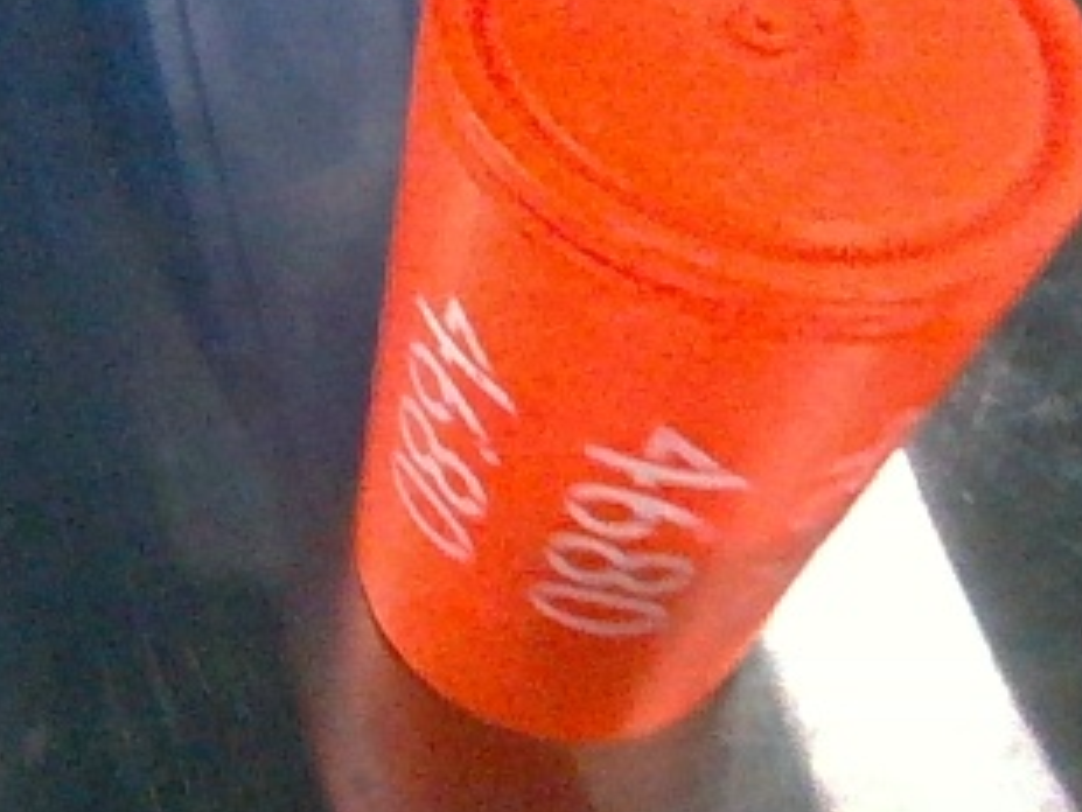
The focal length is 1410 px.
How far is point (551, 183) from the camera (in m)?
0.090
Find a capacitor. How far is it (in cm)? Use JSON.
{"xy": [723, 278], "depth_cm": 8.7}
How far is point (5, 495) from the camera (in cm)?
17.6
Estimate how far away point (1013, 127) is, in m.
0.099
